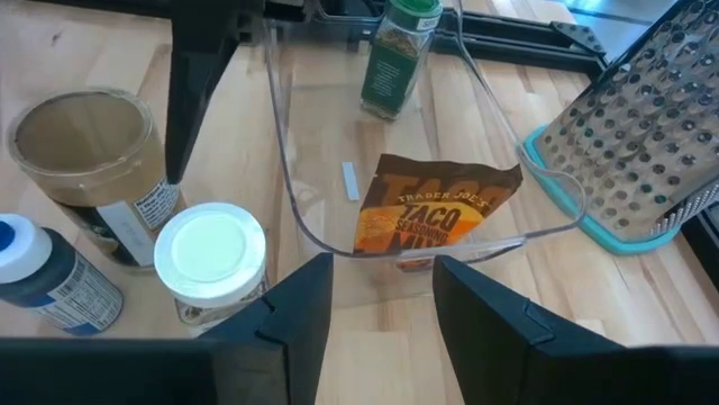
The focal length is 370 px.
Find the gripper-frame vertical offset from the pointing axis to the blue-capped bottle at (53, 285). It's 3.9 cm down in the gripper's frame.
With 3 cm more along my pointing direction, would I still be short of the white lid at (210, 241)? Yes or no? Yes
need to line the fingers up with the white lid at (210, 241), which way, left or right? Left, judging by the image.
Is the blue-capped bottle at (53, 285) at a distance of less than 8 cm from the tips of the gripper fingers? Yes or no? No
